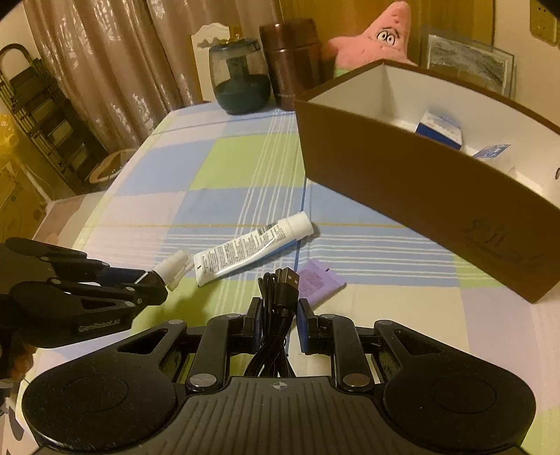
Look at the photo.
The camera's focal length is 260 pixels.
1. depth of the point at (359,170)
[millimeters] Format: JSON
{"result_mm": 265}
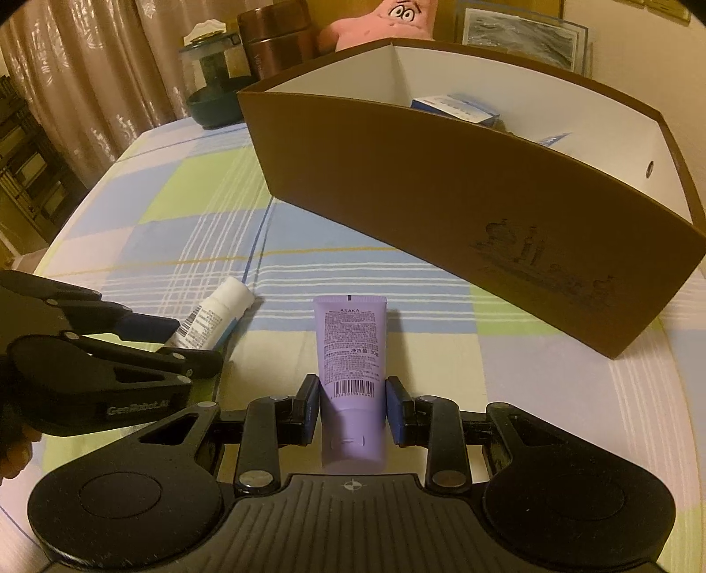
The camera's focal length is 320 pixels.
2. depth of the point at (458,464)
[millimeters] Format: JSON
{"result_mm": 62}
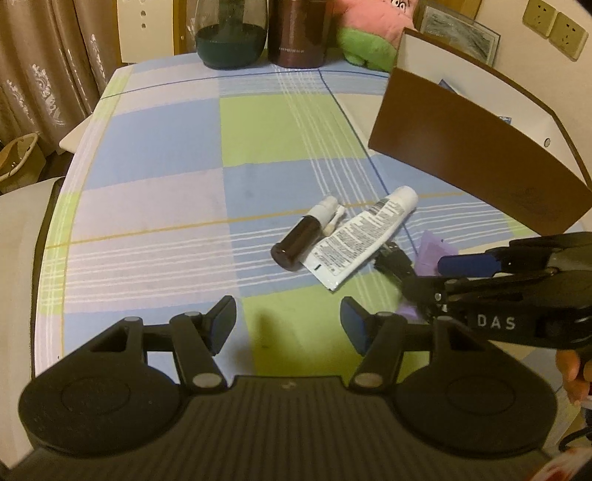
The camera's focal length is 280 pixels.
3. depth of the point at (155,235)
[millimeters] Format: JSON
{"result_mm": 237}
